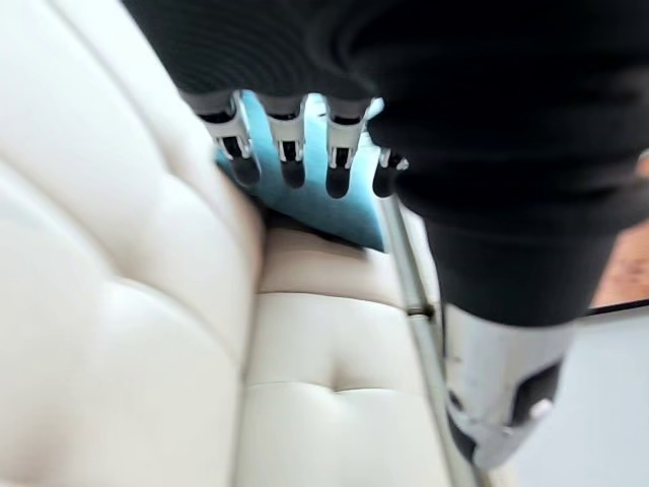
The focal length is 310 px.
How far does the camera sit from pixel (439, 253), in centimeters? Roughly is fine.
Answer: About 7 cm.
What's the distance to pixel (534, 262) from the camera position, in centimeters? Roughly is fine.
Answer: I'd estimate 6 cm.
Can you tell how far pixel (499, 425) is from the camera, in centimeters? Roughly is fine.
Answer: It's roughly 9 cm from the lens.
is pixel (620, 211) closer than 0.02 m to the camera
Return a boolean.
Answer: false
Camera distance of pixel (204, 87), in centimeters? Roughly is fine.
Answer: Roughly 8 cm from the viewpoint.
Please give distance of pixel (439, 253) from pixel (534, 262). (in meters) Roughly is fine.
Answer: My estimate is 0.02 m.
